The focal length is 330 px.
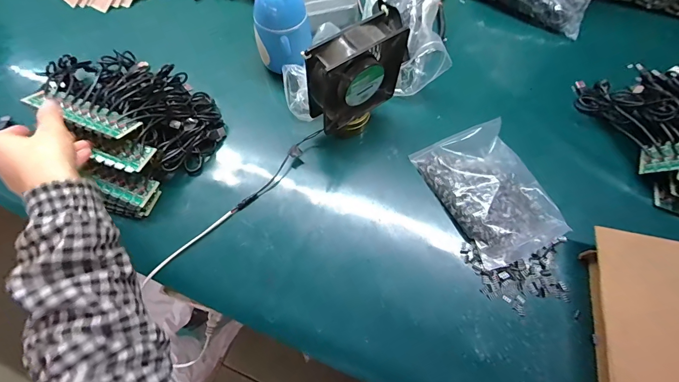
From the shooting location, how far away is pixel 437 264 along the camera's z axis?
16.21 inches

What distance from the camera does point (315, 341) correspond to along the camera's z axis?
0.370 metres

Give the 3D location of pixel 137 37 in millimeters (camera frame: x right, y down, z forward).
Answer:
(-353, -267, 573)

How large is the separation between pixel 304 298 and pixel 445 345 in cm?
17.0

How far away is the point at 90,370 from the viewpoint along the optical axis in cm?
25.0

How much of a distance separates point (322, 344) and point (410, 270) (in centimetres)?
13.5

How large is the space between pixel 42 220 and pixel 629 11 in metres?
0.908

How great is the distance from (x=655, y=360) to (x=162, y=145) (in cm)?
69.5

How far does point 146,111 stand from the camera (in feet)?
1.423

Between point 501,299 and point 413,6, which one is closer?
point 501,299

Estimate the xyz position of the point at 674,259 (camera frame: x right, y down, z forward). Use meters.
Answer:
(0.394, 0.080, 0.395)

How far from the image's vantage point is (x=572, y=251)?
427 mm

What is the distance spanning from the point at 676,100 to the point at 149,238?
2.321 ft

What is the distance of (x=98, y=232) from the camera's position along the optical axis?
0.964 ft

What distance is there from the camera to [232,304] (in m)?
0.376

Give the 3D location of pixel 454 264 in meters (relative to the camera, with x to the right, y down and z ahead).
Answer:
(0.143, 0.092, 0.413)

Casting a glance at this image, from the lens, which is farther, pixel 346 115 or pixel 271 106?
pixel 271 106

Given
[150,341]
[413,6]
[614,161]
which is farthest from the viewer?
[413,6]

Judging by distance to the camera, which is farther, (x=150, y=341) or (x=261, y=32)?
(x=261, y=32)

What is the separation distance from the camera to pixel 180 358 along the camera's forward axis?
71.1cm

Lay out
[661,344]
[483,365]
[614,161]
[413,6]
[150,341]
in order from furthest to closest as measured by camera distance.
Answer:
[413,6]
[614,161]
[661,344]
[483,365]
[150,341]

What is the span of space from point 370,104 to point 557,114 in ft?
0.979

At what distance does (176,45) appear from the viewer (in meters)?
0.569
